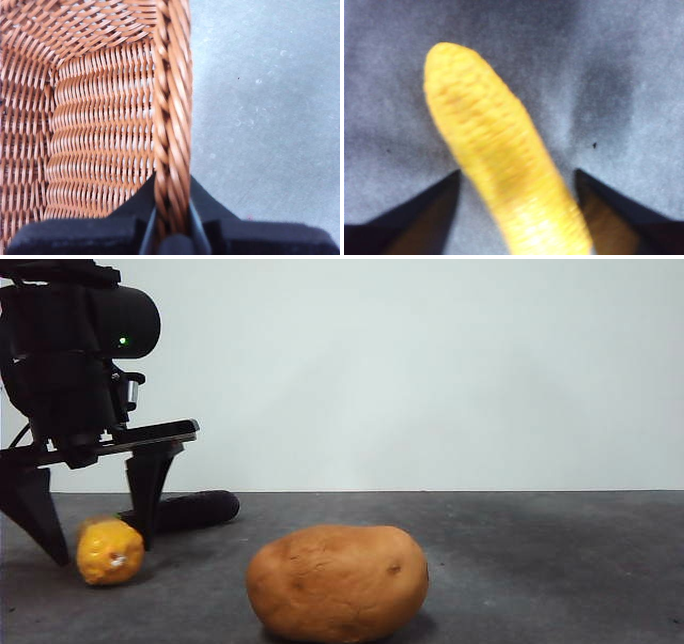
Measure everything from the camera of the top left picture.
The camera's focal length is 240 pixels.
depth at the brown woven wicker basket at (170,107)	0.092 m
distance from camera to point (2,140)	0.218 m
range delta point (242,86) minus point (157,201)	0.401 m
